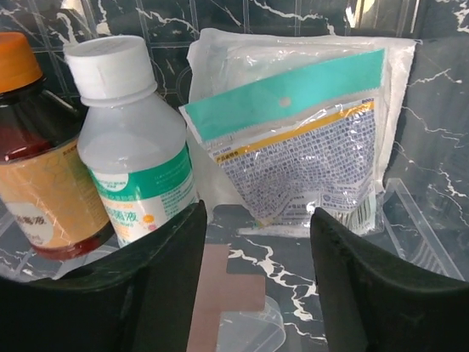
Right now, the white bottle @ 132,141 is 6.0 centimetres from the gripper tips.
